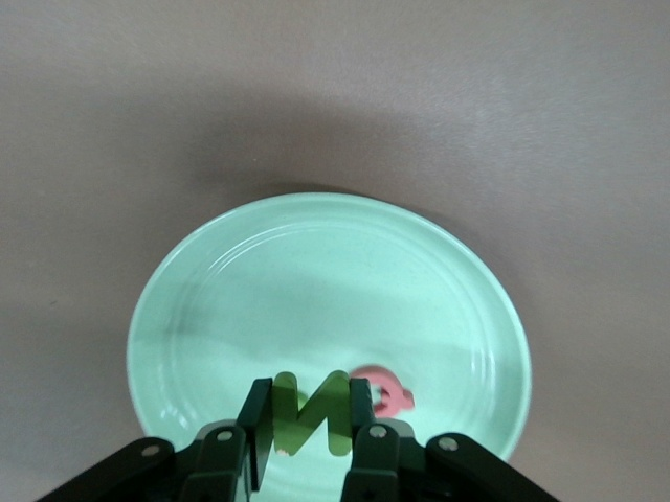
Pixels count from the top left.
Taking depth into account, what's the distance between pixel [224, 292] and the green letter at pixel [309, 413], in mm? Around 91mm.
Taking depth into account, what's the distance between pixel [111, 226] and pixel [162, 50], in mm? Around 92mm.
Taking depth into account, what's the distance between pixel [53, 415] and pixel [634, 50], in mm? Around 365mm.
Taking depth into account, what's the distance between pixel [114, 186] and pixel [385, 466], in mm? Around 186mm.
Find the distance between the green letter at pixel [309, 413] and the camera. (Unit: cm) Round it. It's 14cm away.
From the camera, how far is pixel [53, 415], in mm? That's 251mm.
